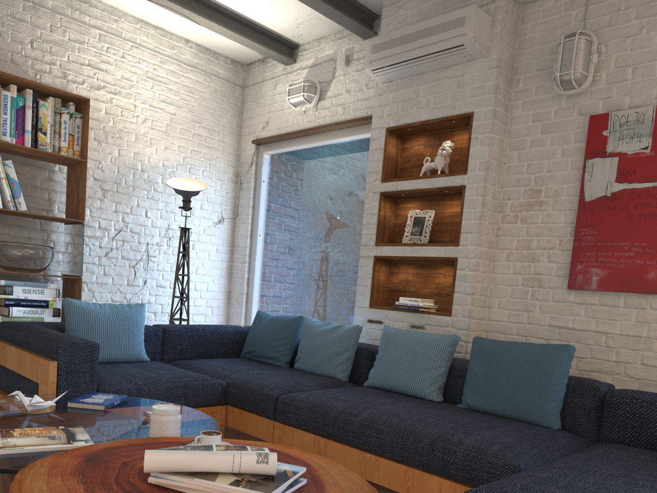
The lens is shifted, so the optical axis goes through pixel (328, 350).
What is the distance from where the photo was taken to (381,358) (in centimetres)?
337

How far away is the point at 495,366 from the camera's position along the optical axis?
2864 mm

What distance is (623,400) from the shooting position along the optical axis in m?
2.58

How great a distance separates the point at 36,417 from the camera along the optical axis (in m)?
2.10

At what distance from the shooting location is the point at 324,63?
4531mm

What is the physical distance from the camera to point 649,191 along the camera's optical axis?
2.87m

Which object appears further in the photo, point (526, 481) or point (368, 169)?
point (368, 169)

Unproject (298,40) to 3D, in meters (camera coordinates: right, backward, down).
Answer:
(-0.25, -4.67, -2.59)

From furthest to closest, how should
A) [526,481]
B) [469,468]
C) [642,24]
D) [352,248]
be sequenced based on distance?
[352,248]
[642,24]
[469,468]
[526,481]

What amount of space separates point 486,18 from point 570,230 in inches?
52.7

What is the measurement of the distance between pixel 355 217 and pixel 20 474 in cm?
348

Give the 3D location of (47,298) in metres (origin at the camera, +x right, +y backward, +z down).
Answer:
(-1.98, -3.95, -0.37)

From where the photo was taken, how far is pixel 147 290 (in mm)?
4865

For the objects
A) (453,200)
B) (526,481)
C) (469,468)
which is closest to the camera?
(526,481)

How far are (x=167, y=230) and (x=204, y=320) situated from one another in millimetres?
892

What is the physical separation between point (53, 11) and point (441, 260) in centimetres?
333

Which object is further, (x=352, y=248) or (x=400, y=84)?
(x=352, y=248)

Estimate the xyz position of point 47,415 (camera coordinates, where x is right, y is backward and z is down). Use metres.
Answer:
(-1.08, -2.15, 0.25)

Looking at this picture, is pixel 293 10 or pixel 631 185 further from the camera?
pixel 293 10

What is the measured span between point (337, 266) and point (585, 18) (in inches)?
91.2

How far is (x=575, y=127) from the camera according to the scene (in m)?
3.16

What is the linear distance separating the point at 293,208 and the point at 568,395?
120 inches

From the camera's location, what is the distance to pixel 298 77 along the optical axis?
15.6 feet
